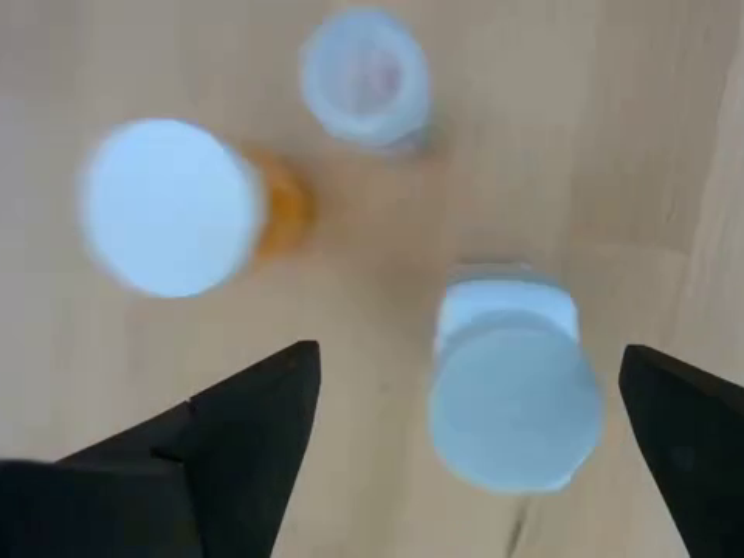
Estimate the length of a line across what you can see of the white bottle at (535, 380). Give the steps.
Actual size ≈ 3.4 cm
Endpoints: (436, 380), (594, 380)
Size in the image = 594 - 436 = 158 px
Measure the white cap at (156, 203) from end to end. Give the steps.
Actual size ≈ 4.5 cm
Endpoints: (85, 174), (253, 244)
Size in the image = √((253 - 85)² + (244 - 174)²) = 182 px
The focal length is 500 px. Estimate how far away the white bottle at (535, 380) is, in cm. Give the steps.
Depth = focal length × actual size / size in the image = 500 × 3.4 / 158 = 10.8 cm
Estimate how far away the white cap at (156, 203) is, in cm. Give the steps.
Depth = focal length × actual size / size in the image = 500 × 4.5 / 182 = 12.4 cm
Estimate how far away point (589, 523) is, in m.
0.202
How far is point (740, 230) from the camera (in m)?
0.181
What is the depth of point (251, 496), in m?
0.077
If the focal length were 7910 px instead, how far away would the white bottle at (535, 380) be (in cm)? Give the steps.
Depth = focal length × actual size / size in the image = 7910 × 3.4 / 158 = 170.2 cm
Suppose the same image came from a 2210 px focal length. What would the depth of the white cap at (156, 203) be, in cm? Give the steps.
Depth = focal length × actual size / size in the image = 2210 × 4.5 / 182 = 54.6 cm
